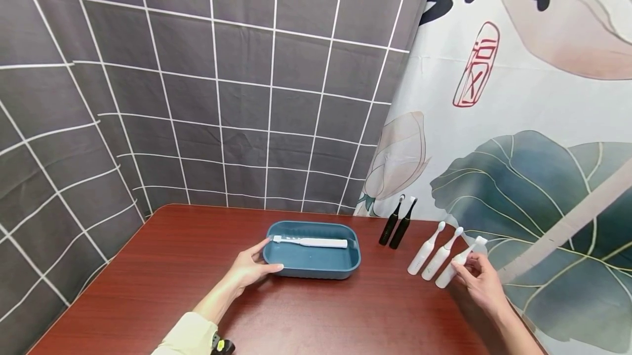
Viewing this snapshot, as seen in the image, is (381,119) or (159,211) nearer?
(381,119)

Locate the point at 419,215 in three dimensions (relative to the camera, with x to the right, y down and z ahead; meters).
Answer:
(0.362, 0.144, 0.788)

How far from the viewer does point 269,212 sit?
0.786m

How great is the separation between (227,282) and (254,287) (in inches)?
5.46

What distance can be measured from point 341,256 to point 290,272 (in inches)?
6.00

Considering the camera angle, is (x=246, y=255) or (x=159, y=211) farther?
(x=159, y=211)

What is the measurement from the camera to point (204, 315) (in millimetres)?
395

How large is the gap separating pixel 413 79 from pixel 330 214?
50.8cm

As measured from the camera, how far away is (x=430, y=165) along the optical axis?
69.6 centimetres

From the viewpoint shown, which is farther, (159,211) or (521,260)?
(159,211)

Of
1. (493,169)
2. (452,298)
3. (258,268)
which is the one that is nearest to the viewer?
(258,268)

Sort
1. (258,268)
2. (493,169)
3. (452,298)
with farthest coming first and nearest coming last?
(493,169)
(452,298)
(258,268)

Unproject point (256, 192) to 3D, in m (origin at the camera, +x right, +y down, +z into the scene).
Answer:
(-0.178, 0.054, 0.736)

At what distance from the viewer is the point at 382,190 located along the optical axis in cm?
72.5

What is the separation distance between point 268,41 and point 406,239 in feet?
2.310

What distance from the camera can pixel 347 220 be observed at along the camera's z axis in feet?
2.581

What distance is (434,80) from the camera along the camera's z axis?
0.555m

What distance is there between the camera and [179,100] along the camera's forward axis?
565mm

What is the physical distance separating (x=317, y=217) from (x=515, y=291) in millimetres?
563

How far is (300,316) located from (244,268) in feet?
0.563

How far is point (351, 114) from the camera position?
1.954 feet

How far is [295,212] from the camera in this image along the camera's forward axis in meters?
0.798

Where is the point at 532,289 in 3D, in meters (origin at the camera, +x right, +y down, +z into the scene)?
(0.516, 0.294, 0.545)
